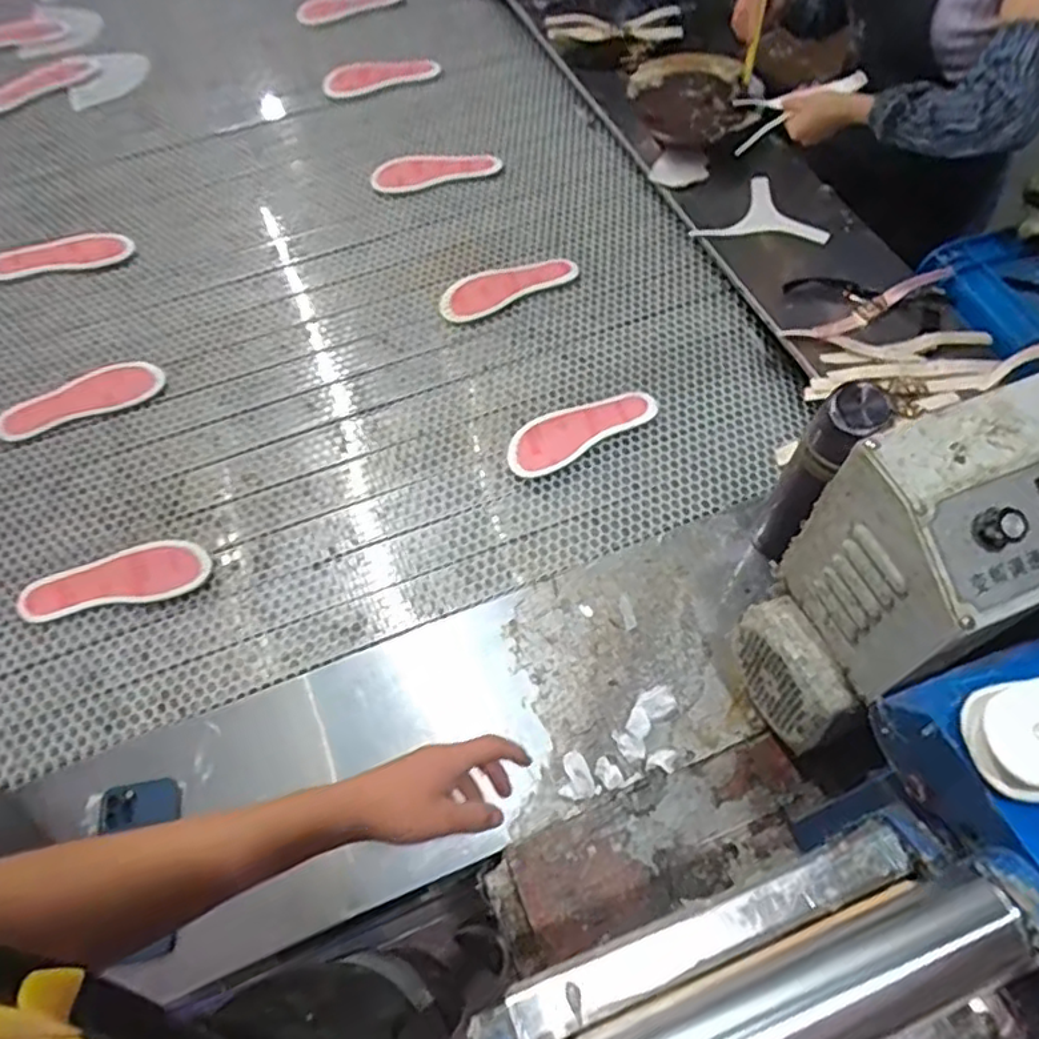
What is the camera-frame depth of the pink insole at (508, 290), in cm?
110.5
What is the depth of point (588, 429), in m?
0.984
